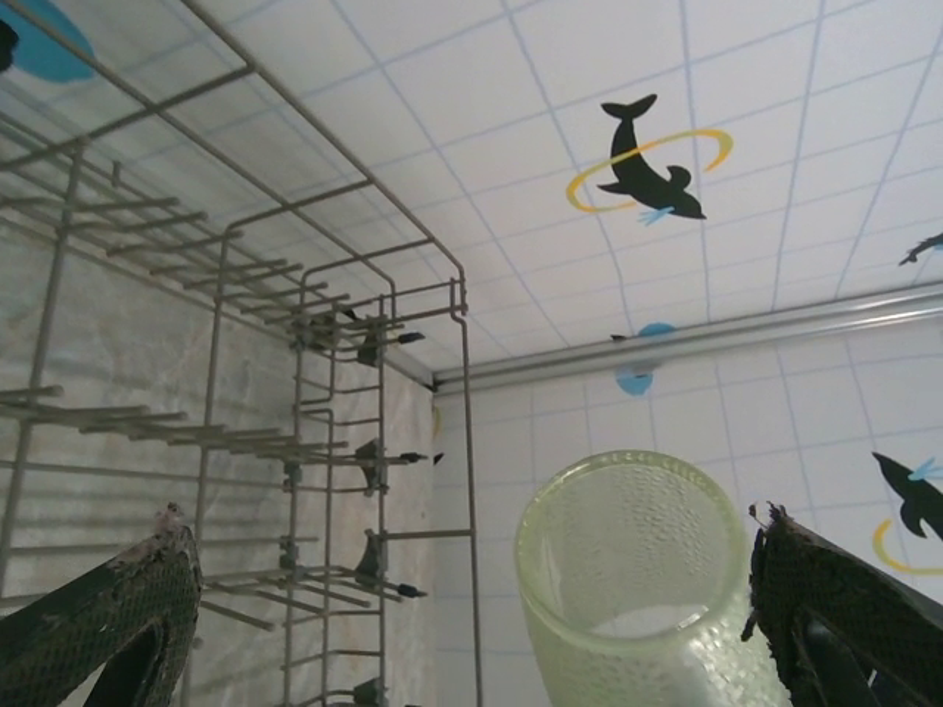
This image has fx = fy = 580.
**Tell me the up/down offset of the rack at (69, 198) relative to the end effector's line of sight in the wrist image. Answer in a sentence.**
Jog 0.3 cm up.

**Is the rack to your left, gripper-wise? Answer yes or no.**
Yes

**Measured only along the gripper's pointing direction, how far away from the fingertips is the rack? Answer in a sentence.**
That'd be 26.1 cm.

